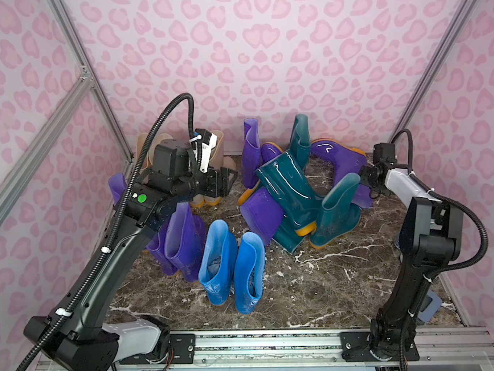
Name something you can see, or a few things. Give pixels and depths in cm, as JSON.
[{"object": "blue rain boot lying", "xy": [251, 255], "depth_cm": 66.6}, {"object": "blue rain boot upright", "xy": [215, 273], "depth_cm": 61.6}, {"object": "purple rain boot lying", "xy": [254, 155], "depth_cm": 90.7}, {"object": "aluminium base rail", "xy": [477, 346], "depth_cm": 76.6}]
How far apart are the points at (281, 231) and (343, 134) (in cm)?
54.1
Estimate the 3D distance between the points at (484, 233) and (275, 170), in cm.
59.0
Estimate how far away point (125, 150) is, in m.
1.212
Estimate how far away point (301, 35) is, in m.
0.887
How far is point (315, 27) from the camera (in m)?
0.875
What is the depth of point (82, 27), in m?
0.861
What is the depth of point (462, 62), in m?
0.850
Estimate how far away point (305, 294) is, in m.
0.847
